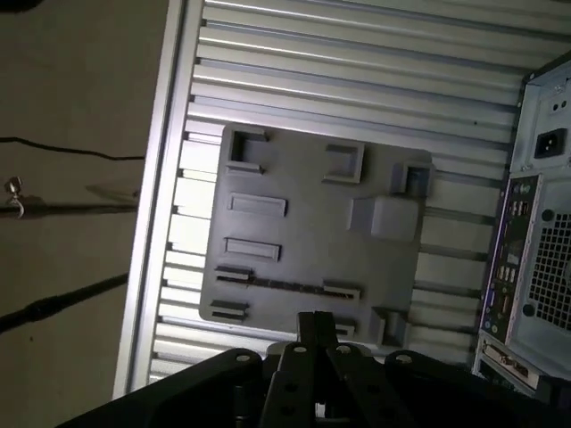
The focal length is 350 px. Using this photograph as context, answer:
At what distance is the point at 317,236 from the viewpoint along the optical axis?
0.364 m

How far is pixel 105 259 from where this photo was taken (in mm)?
1172

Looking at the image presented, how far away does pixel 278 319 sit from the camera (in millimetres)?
367

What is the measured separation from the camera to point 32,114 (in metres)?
1.177

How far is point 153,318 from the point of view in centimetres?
37.6

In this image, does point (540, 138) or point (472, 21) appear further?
point (472, 21)

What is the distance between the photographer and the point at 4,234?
1181mm

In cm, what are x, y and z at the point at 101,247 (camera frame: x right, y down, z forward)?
(-61.8, 9.9, 117.2)

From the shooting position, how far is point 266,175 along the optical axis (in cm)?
36.3

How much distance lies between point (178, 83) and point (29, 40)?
3.894 feet

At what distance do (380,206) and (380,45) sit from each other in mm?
224

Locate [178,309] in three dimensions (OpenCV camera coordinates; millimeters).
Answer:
(-115, 99, 376)

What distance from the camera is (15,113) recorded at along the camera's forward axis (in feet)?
3.871

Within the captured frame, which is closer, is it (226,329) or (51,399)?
(226,329)

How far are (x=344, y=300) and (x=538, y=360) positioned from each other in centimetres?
16.3

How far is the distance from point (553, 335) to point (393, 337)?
0.131 metres

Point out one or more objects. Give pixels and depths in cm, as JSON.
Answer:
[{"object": "gray fixture plate", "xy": [303, 223], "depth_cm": 36.3}]
